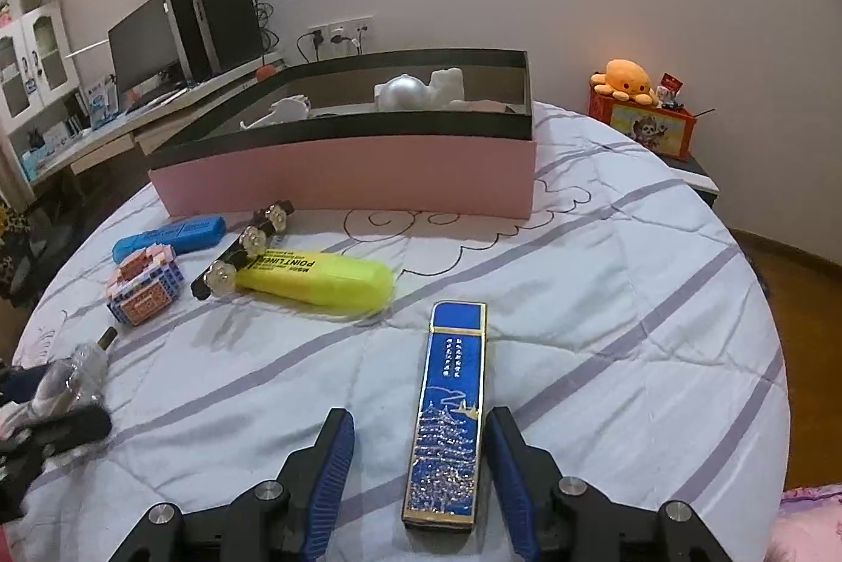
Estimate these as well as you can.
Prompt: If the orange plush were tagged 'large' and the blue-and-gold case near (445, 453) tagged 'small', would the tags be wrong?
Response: no

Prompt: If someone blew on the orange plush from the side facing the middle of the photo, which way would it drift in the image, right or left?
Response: right

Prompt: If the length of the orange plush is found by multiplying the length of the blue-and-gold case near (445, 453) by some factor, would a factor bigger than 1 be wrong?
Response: no

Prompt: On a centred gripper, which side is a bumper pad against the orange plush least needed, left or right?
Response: left

